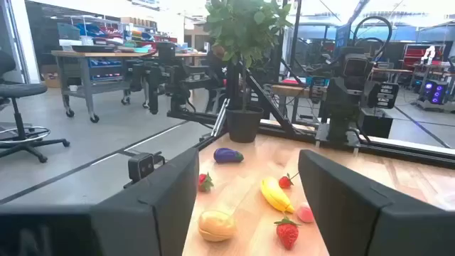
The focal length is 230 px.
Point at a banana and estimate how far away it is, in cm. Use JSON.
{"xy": [275, 196], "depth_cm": 41.1}
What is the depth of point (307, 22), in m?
3.733
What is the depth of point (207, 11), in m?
0.578
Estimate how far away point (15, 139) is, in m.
2.409
